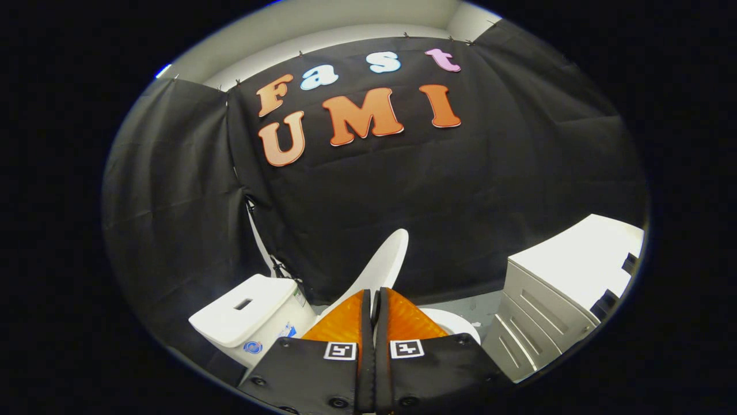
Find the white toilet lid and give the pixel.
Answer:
(381, 266)

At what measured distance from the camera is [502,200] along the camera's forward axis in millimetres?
869

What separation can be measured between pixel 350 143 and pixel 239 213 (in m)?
0.92

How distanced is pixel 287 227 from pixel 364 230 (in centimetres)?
52.3

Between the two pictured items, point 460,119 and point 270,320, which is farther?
point 460,119

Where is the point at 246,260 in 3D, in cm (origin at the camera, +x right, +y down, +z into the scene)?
(-88.0, 40.2, 101.5)

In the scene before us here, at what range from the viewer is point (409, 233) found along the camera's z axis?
97.6 centimetres

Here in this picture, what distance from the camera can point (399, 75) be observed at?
0.76 meters

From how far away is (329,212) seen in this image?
1.01 metres

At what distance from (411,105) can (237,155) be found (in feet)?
3.80

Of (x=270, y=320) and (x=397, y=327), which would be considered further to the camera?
(x=270, y=320)

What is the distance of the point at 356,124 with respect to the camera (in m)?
0.86

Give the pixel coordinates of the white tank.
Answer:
(253, 311)

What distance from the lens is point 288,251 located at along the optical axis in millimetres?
1183

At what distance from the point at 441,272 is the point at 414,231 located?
364 millimetres

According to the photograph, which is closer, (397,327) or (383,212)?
(397,327)

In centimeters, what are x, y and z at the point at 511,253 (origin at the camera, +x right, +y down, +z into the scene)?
(89.4, 32.2, 92.5)

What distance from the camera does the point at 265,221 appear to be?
1.16 m

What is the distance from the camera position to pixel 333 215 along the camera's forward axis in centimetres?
100.8
